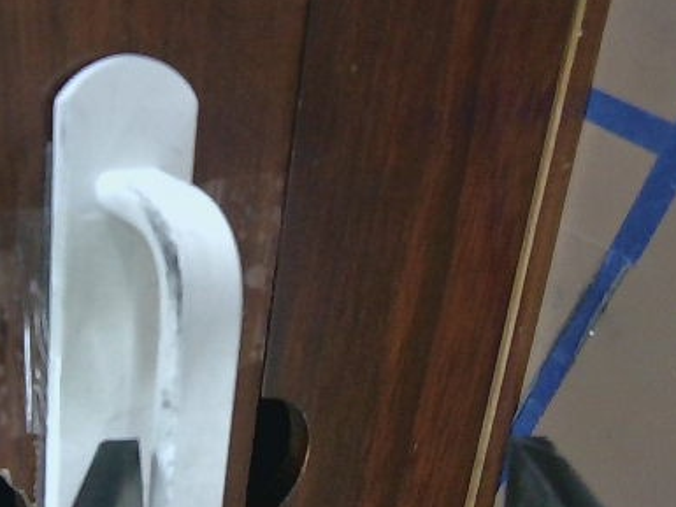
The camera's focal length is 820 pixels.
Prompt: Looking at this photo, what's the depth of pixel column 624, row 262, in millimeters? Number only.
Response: 254

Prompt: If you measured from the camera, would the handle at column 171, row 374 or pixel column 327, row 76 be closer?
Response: handle at column 171, row 374

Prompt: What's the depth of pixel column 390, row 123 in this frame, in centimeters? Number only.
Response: 20.4

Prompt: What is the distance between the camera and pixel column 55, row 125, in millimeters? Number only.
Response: 143

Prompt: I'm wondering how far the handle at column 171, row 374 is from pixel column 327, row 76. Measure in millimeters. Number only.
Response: 82

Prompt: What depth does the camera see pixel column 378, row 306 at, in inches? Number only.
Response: 8.8

